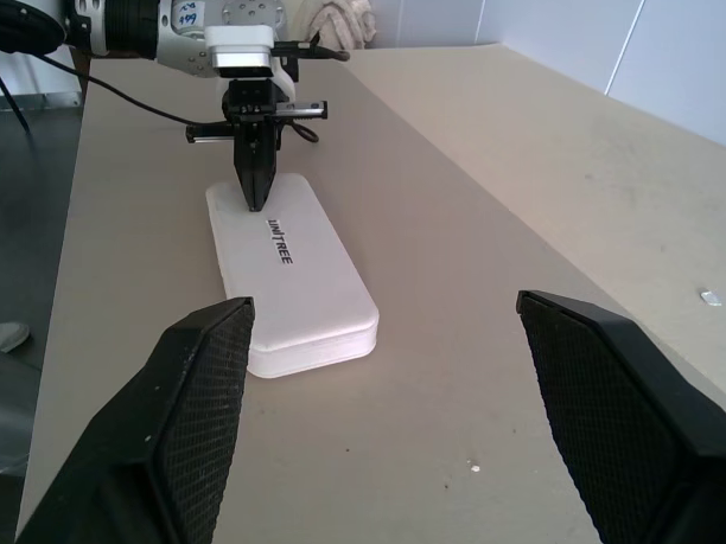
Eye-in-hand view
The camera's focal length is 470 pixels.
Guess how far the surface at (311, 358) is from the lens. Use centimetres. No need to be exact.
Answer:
Around 27 cm.
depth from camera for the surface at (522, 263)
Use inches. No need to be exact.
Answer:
Its depth is about 15 in.
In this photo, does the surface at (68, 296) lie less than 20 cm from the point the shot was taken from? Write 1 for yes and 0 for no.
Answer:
0
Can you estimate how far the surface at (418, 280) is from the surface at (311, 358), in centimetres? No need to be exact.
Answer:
Just about 12 cm.
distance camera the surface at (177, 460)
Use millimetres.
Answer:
I'd say 62 mm.
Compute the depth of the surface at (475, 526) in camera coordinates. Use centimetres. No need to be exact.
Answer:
Estimated at 22 cm.
